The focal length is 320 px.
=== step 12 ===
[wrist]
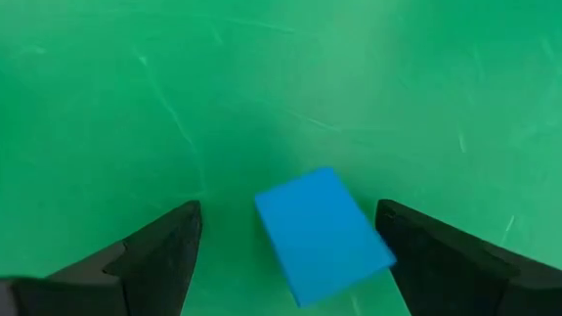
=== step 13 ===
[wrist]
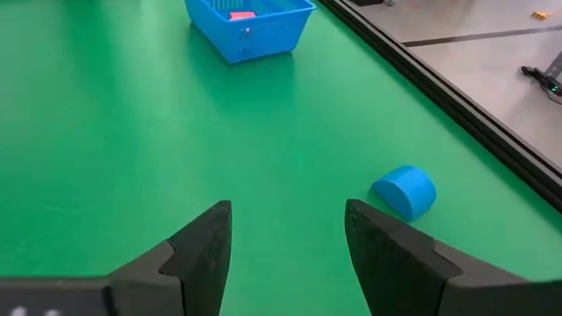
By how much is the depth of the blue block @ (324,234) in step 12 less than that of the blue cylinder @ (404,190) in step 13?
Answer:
5.3 inches
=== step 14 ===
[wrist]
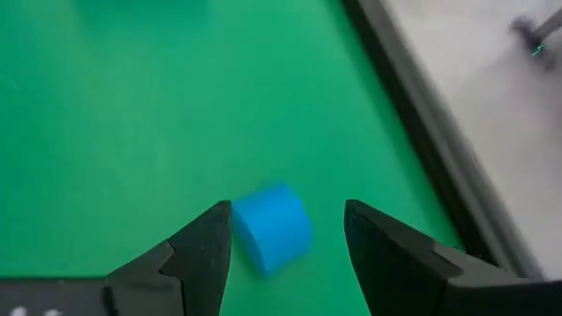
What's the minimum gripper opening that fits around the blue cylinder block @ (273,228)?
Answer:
roughly 1.4 inches
